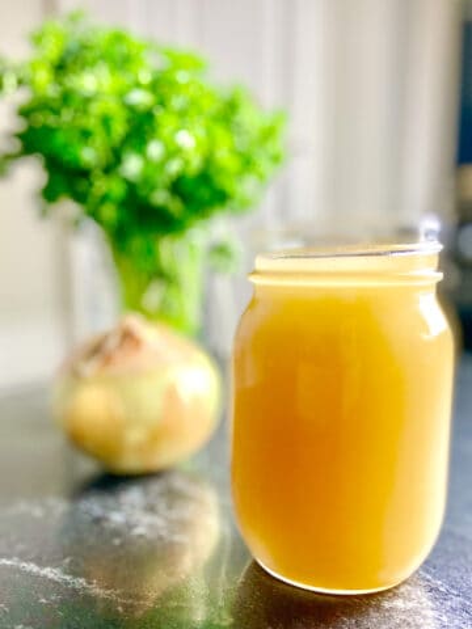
Give me the width of the mason jar at (342, 416), please. Answer in inches. Number only. Answer: 3.2
I wonder which is bigger, the mason jar at (342, 416) or the jar rim at (352, 261). Answer: mason jar
What's the grasp width for the yellow onion? Answer in inches. Number only. Answer: 3.2
